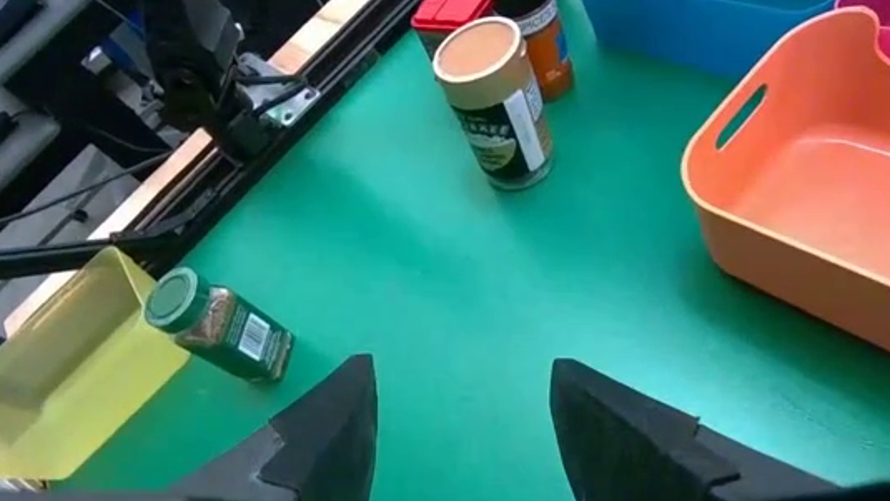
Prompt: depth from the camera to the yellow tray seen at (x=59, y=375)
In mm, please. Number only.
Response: 525

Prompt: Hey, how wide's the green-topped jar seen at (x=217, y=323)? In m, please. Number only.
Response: 0.050

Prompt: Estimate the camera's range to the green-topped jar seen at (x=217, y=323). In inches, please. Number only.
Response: 14.3

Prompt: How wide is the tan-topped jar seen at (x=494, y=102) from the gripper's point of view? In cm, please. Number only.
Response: 5.6

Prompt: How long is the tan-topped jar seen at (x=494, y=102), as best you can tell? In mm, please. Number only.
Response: 121

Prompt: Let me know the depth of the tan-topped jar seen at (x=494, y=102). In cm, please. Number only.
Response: 34.6

